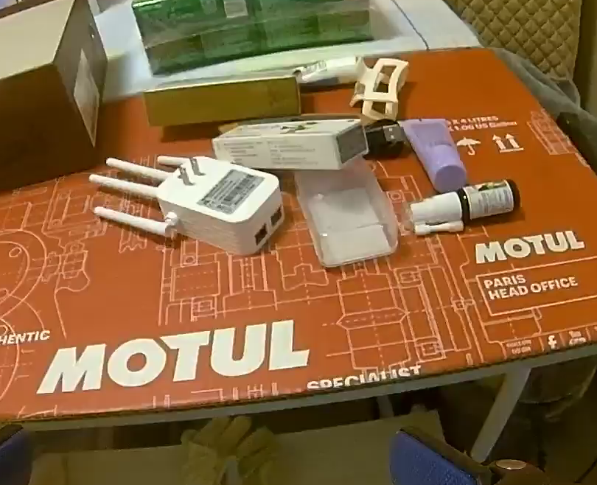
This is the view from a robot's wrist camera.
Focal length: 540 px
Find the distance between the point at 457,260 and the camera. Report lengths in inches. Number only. 14.8
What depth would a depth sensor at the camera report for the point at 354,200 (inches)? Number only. 16.6
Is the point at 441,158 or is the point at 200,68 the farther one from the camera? point at 200,68
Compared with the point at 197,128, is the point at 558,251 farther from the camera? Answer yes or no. no
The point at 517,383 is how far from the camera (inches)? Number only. 16.7
